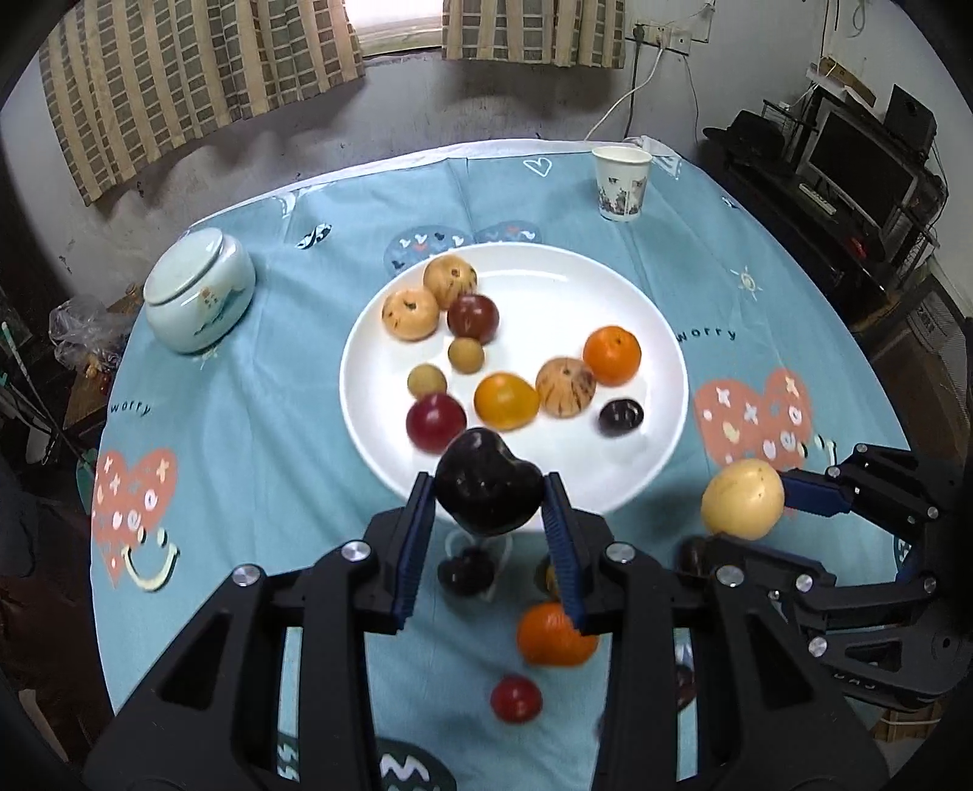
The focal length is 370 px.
> open gripper how much for the dark plum at x=486, y=487 (metres)? No need to be exact.
Somewhere near 0.04 m.
> Which is nearer to us in this shot, the crowded white plate at x=657, y=340 or the dark plum at x=486, y=487?
The dark plum.
> The dark plum at x=486, y=487 and the crowded white plate at x=657, y=340: distance (metres)? No need to be exact.
Roughly 0.23 m in a straight line.
